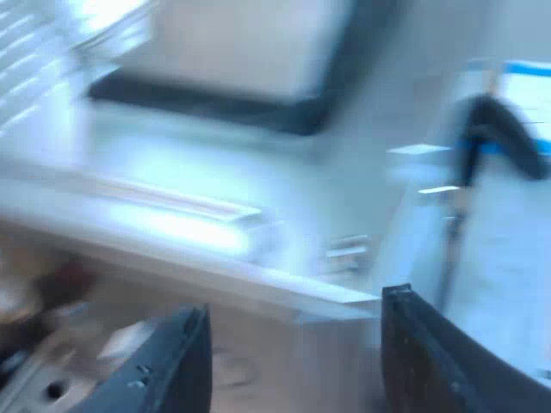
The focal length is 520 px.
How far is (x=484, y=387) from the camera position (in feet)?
0.277

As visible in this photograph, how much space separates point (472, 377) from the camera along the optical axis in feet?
0.286

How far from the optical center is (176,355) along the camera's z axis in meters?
0.100

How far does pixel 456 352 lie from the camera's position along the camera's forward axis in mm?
95

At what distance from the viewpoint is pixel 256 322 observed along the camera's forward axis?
36.5 centimetres

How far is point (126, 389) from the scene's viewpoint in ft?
0.287
